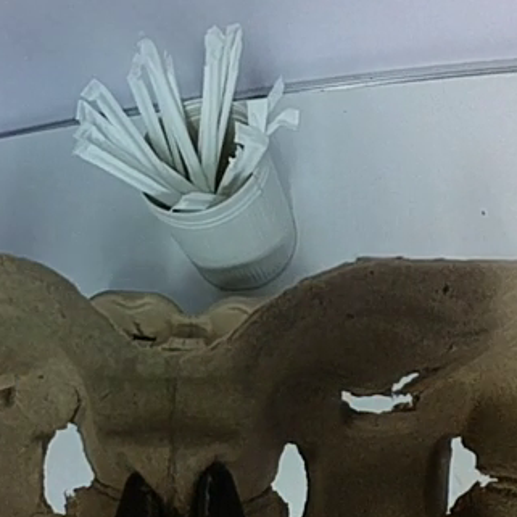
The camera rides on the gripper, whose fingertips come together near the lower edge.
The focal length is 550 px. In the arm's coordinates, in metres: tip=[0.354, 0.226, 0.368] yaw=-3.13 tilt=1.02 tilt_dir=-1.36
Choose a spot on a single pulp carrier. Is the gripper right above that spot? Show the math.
Single pulp carrier: at (166, 411)
Going straight down, the gripper lands at: (181, 499)
Gap right in the image: about 0.002 m
Gap up in the image: about 0.015 m
Image right, in the arm's axes = (cos(yaw), sin(yaw)) = (cos(-3.13), sin(-3.13)) = (-1.000, -0.012)
Image up, in the arm's axes = (-sin(yaw), cos(yaw)) = (0.012, -1.000)
Move = gap right * image right + gap up * image up = 0.002 * (-1.000, -0.012) + 0.015 * (0.012, -1.000) = (-0.002, -0.015) m
Target = tip + move = (0.354, 0.226) + (-0.002, -0.015) = (0.352, 0.211) m
Distance to move = sqrt((-0.002)^2 + (-0.015)^2) = 0.015 m
Lined up (within 0.02 m)? 0.015 < 0.02, so yes
